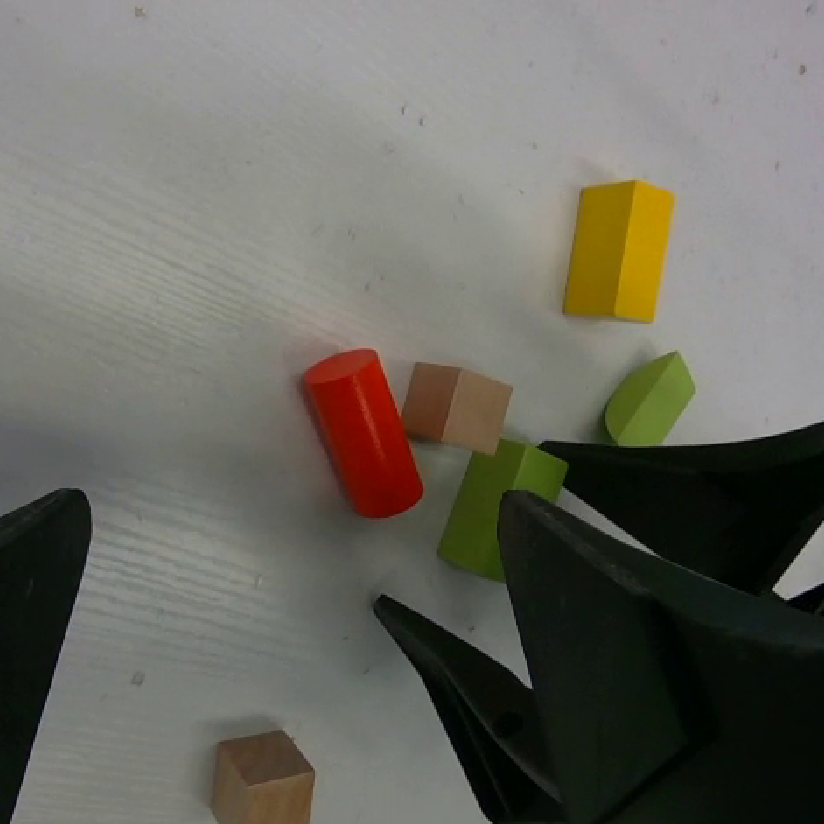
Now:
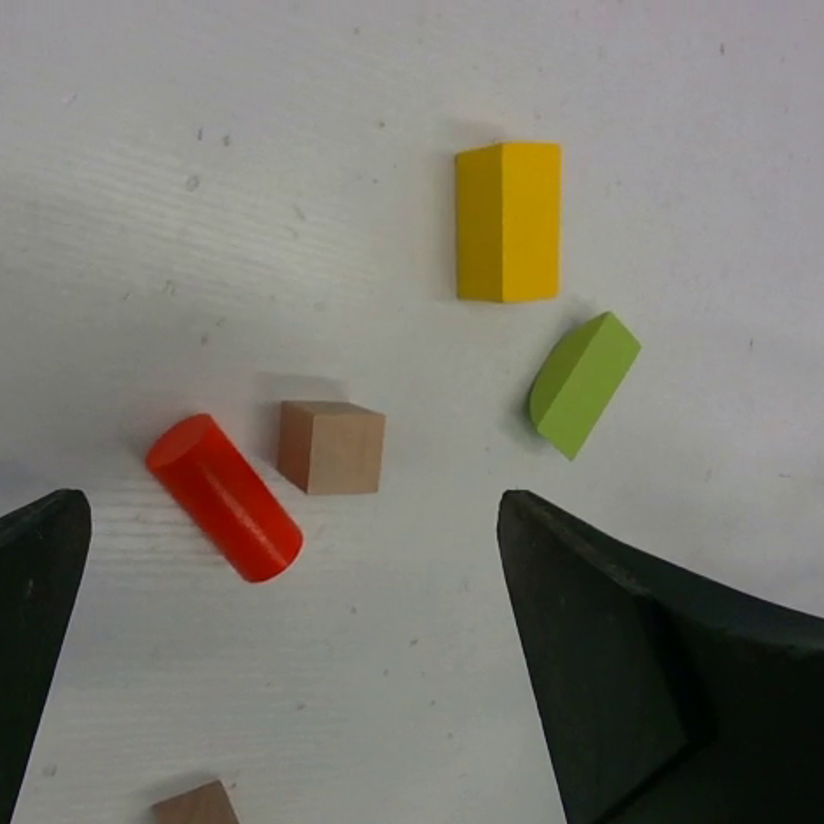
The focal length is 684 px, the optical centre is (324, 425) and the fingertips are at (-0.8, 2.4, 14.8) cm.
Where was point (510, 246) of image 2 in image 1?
[627, 267]
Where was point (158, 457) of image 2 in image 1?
[318, 375]
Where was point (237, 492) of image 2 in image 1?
[379, 425]
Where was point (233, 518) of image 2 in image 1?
[372, 448]
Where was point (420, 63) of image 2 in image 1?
[570, 106]
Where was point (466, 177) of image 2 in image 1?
[590, 207]
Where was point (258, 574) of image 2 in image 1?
[379, 510]
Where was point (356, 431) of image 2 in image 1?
[487, 394]
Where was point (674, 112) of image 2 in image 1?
[738, 205]
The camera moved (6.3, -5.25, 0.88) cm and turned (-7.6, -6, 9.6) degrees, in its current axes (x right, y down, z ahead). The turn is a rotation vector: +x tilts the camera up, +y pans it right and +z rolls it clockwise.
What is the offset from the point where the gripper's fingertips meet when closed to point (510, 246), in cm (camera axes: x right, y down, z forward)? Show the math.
Same point in image 1: (627, 267)
Lens distortion: small
Without the rotation = (627, 267) rotated by (7.6, 6, -9.6) degrees = (692, 96)
Shift in x = 692 - 510 = 182 px
Pixels from centre = 692 - 324 = 368 px
Depth = (focal length * move right - pixels from centre * move ahead) / shift = (684 * 6.3 - 368 * 0.88) / 182 = (4309.2 - 323.84) / 182 = 3985.36 / 182 = 21.9 cm
Right of the camera = (x - centre x) * depth / focal length = (510 - 324) * 21.9 / 684 = 6.0 cm
Down from the camera = (y - centre y) * depth / focal length = (246 - 425) * 21.9 / 684 = -5.7 cm
From the fingertips = (right, down, depth) - fingertips = (6.0, -5.7, 21.9) - (-0.8, 2.4, 14.8) = (6.8, -8.1, 7.1) cm
Between the fingers? no
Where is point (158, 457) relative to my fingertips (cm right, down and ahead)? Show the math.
Same point in image 1: (318, 375)
Lens distortion: small
Without the rotation = (318, 375) rotated by (7.6, 6, -9.6) degrees = (374, 278)
Shift in x = 374 - 158 = 216 px
Pixels from centre = 374 - 324 = 50 px
Depth = (focal length * move right - pixels from centre * move ahead) / shift = (684 * 6.3 - 50 * 0.88) / 216 = (4309.2 - 44) / 216 = 4265.2 / 216 = 19.7 cm
Right of the camera = (x - centre x) * depth / focal length = (158 - 324) * 19.7 / 684 = -4.8 cm
Down from the camera = (y - centre y) * depth / focal length = (457 - 425) * 19.7 / 684 = 0.9 cm
From the fingertips = (right, down, depth) - fingertips = (-4.8, 0.9, 19.7) - (-0.8, 2.4, 14.8) = (-4.0, -1.5, 4.9) cm
Between the fingers? no
